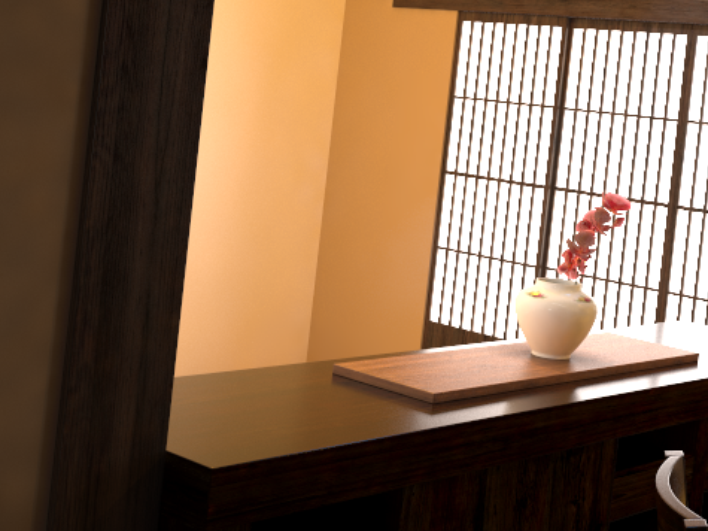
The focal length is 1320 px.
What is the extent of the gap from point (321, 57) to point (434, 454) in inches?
192

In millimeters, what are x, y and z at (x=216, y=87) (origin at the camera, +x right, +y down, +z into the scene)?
(-671, -876, 6528)

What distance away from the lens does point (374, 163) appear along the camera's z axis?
6920 millimetres

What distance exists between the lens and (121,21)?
1.84m

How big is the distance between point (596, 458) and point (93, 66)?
4.66ft

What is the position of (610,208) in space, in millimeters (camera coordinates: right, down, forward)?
(603, -133, 3080)

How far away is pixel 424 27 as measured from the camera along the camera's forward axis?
6.66 metres

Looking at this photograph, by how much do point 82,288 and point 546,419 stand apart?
41.0 inches

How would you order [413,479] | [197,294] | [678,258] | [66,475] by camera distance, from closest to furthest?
[66,475] → [413,479] → [197,294] → [678,258]

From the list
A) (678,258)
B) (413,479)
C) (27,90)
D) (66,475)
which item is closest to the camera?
(27,90)

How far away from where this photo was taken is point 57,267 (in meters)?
1.86

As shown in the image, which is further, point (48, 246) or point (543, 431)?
point (543, 431)

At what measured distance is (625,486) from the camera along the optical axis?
285 centimetres

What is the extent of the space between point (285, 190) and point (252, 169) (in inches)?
10.3

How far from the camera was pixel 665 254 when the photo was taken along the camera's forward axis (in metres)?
5.77

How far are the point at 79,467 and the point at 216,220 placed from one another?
4788 millimetres

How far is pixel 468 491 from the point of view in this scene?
8.04 feet

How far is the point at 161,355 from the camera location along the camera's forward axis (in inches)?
78.6

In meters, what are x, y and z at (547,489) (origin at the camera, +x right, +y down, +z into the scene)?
(0.38, 0.44, 2.64)

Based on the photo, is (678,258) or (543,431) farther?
(678,258)

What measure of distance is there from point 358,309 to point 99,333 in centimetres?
512

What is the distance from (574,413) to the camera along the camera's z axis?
8.63 feet
